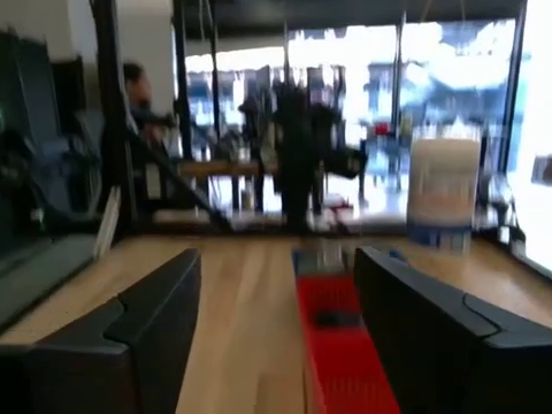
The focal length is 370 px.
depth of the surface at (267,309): 0.497 metres.
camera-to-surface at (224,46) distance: 4.039 metres.
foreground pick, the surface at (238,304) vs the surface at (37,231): The surface at (238,304).
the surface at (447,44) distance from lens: 3.837 metres.
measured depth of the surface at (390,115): 4.076 metres.
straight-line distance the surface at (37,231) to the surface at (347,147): 0.700 metres.
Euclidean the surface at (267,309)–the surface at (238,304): 0.042 metres.
